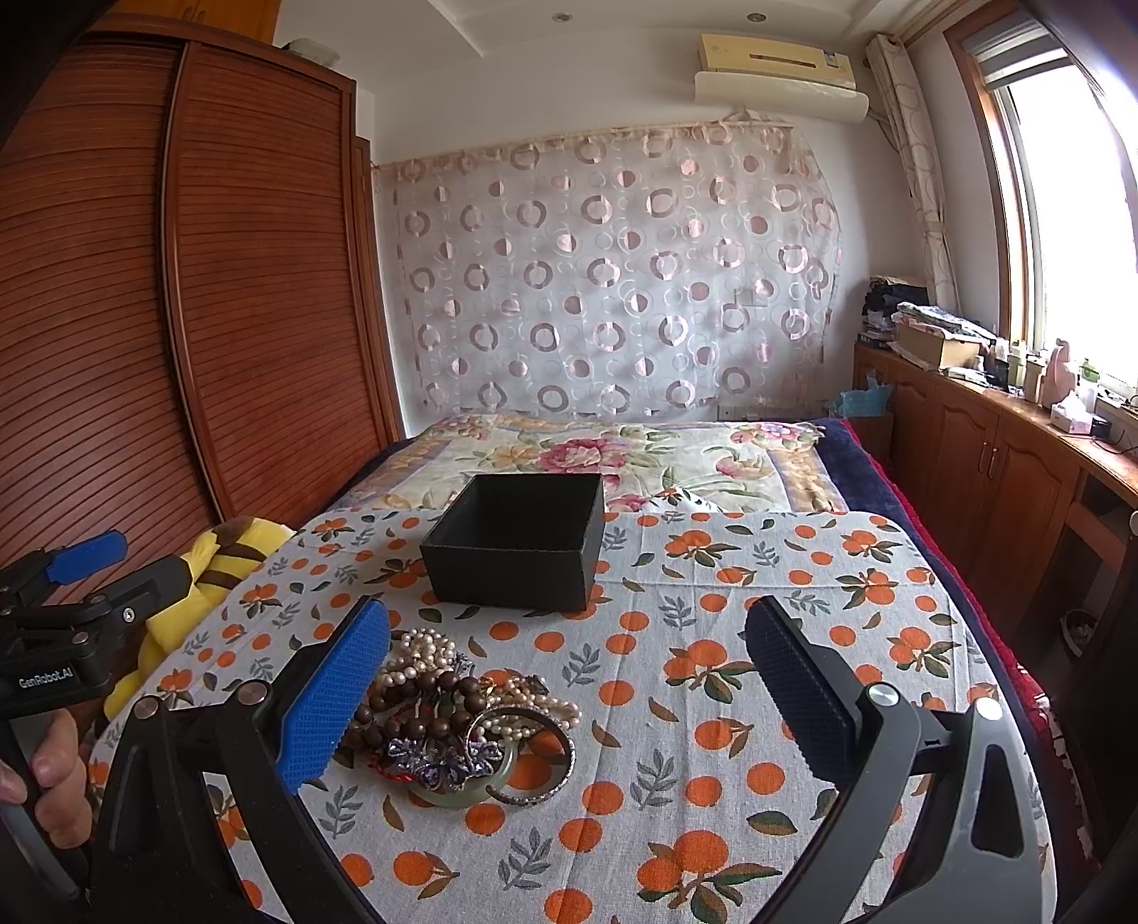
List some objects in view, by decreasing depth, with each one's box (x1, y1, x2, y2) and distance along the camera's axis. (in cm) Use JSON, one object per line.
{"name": "floral bedspread", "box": [338, 415, 846, 512], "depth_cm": 112.5}
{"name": "yellow plush toy", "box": [104, 517, 294, 719], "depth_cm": 52.8}
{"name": "black open box", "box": [421, 474, 604, 612], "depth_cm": 42.1}
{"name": "white pearl necklace", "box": [376, 628, 458, 688], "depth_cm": 26.0}
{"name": "floral bedspread", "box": [144, 505, 1004, 924], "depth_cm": 17.6}

